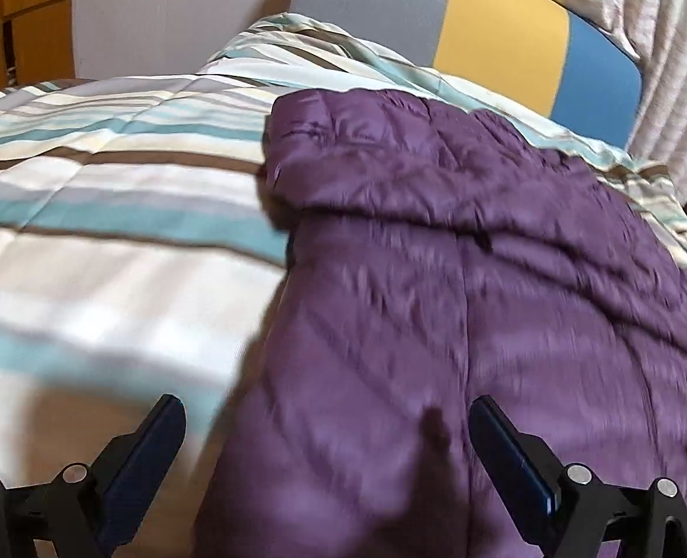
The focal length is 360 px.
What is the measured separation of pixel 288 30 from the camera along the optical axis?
2.296 feet

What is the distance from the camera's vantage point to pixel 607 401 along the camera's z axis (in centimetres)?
14.2

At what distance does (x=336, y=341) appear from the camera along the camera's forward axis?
12.8 cm

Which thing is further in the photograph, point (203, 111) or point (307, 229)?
point (203, 111)

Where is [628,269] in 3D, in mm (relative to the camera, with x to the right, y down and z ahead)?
(227, -12, 221)

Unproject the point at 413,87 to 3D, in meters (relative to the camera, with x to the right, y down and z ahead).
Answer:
(0.145, -0.389, 0.650)

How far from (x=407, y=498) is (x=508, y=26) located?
1.063 metres

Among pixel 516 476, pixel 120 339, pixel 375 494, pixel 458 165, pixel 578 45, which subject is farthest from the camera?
pixel 578 45

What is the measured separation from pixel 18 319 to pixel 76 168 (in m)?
0.145

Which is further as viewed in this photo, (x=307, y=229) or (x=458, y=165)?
(x=458, y=165)

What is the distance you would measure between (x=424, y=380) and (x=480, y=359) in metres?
0.032

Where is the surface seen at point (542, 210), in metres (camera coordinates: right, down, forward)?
(0.131, -0.046, 0.209)

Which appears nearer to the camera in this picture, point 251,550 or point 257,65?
point 251,550

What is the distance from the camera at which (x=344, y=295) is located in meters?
0.148

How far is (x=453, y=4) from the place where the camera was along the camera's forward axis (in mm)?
694

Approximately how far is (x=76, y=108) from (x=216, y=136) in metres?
0.202

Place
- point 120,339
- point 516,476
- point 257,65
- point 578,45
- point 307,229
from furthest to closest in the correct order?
point 578,45 > point 257,65 > point 307,229 > point 120,339 > point 516,476

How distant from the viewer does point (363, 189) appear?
195 mm

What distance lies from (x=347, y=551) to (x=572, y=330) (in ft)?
0.559

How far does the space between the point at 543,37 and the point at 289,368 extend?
1106 mm

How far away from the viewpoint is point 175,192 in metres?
0.212

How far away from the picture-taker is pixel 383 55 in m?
0.732

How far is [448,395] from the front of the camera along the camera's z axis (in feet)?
0.416
